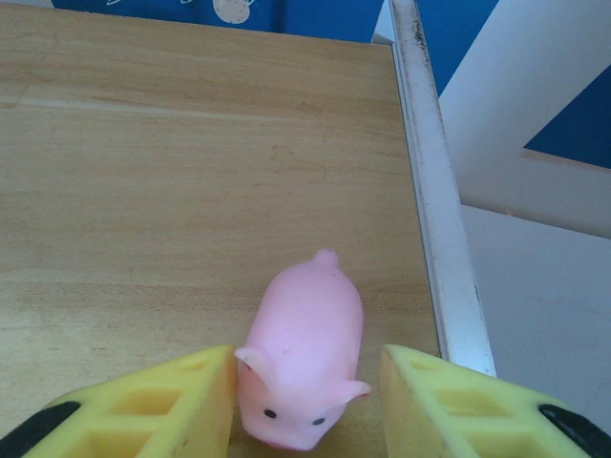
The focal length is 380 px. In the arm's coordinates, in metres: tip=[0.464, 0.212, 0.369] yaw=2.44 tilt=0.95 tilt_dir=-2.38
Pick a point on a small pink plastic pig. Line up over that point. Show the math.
Small pink plastic pig: at (304, 344)
Going straight down, the gripper lands at: (309, 363)
Error right in the image ≈ -0.003 m
Error up in the image ≈ 0.003 m
Image right, in the arm's axes = (cos(yaw), sin(yaw)) = (cos(2.44), sin(2.44)) = (-0.764, 0.645)
Image up, in the arm's axes = (-sin(yaw), cos(yaw)) = (-0.645, -0.764)
Move = error right × image right + error up × image up = -0.003 × (-0.764, 0.645) + 0.003 × (-0.645, -0.764) = (0.000, -0.004) m
Goal = tip + move = (0.464, 0.212) + (0.000, -0.004) = (0.464, 0.208) m
Length of the move = √(0.000² + (-0.004)²) = 0.004 m
Lined up before the move (within 0.02 m)? 0.004 < 0.02, so yes
